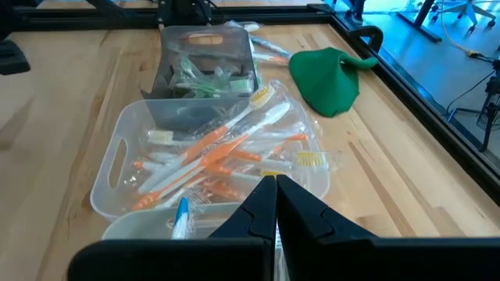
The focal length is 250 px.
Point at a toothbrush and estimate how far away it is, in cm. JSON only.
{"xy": [275, 113], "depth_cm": 26.1}
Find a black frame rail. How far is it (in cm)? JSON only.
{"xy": [110, 16], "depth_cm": 55.1}
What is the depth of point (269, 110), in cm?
26.4
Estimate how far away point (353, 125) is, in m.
0.390
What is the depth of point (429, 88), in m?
2.095
